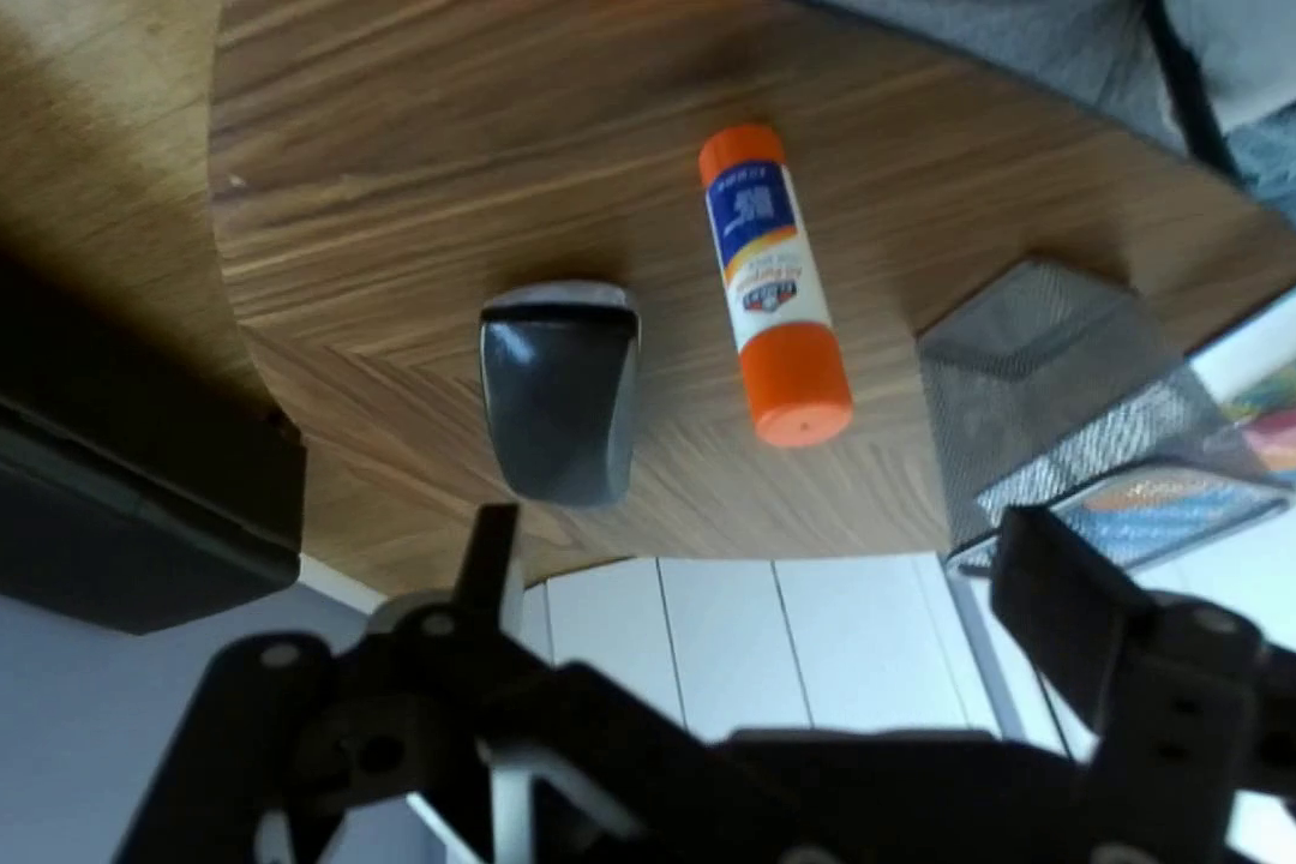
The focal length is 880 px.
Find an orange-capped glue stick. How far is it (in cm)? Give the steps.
Location: (784, 331)
Edge pixels: (726, 297), (817, 274)
Apparent span = sqrt((817 - 726)^2 + (297 - 274)^2) = 94 px
Actual span: about 2.7 cm
Distance = focal length * actual span / apparent span = 880 * 2.7 / 94 = 25.3 cm
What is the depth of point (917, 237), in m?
0.337
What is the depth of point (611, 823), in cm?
8.0
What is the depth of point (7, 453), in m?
1.421
